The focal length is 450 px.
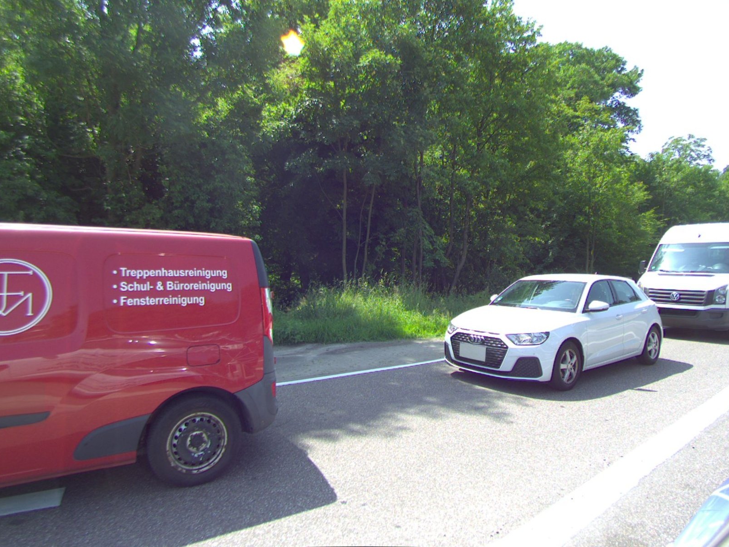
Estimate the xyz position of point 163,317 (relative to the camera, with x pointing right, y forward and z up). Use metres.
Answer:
(-1.37, 3.08, -0.28)

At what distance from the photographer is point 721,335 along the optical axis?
9921mm

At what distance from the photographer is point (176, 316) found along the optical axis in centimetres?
313

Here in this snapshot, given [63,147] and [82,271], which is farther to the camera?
[63,147]

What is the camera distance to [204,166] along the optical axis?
39.1 ft

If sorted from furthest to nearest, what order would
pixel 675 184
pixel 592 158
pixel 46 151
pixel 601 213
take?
pixel 675 184 → pixel 601 213 → pixel 592 158 → pixel 46 151

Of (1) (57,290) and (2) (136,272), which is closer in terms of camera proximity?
(1) (57,290)

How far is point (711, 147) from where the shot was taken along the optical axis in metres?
63.0

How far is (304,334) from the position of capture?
30.3 feet

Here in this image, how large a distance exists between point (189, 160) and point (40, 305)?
9677 mm

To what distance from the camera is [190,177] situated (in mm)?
11338

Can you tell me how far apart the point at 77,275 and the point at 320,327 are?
6.64 metres

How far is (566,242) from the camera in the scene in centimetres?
3645

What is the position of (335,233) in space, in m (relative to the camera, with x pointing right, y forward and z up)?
(-1.26, 19.57, 1.69)

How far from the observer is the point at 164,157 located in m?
11.2

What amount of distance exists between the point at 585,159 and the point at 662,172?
1704 cm

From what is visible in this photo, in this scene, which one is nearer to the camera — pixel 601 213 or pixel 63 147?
pixel 63 147

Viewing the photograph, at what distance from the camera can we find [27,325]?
271cm

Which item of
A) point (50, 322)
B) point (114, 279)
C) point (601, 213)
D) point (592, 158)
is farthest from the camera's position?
point (601, 213)

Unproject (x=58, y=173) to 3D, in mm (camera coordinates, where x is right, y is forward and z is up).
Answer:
(-7395, 10910, 2323)

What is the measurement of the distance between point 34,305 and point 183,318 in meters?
0.85

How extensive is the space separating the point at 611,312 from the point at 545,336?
4.82 feet

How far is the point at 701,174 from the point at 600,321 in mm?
56503
